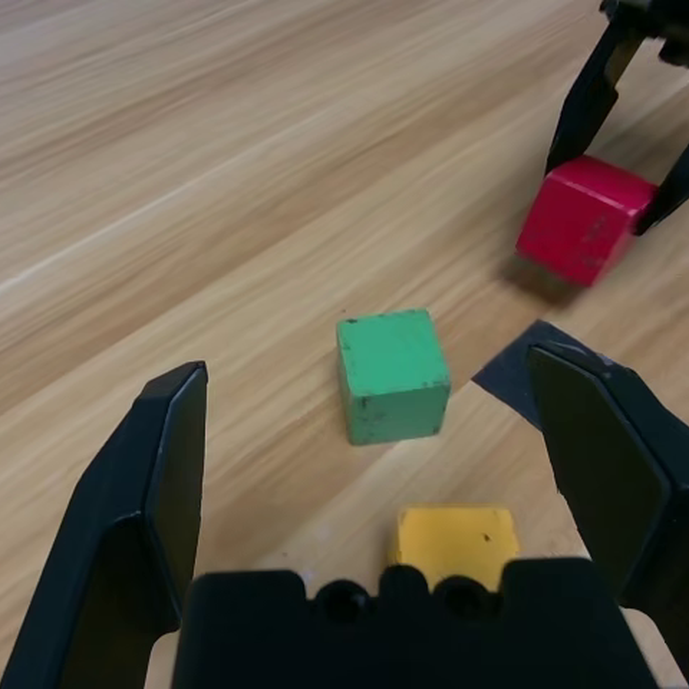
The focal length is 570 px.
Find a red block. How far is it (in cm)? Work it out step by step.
Pixel: (589, 204)
Edges: (558, 274), (608, 166)
Apparent size = sqrt((608 - 558)^2 + (274 - 166)^2) = 119 px
True size ≈ 5.1 cm
Depth = focal length * true size / apparent size = 570 * 5.1 / 119 = 24.4 cm
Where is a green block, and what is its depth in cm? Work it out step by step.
Pixel: (394, 372)
Edges: (386, 313), (403, 438)
Apparent size = sqrt((403 - 386)^2 + (438 - 313)^2) = 126 px
True size ≈ 5.4 cm
Depth = focal length * true size / apparent size = 570 * 5.4 / 126 = 24.4 cm
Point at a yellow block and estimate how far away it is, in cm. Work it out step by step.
Pixel: (445, 538)
Edges: (398, 545), (519, 548)
Apparent size = sqrt((519 - 398)^2 + (548 - 545)^2) = 121 px
True size ≈ 3.8 cm
Depth = focal length * true size / apparent size = 570 * 3.8 / 121 = 17.9 cm
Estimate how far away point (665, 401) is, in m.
0.251
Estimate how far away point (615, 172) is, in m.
0.248
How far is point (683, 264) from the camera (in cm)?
29.9
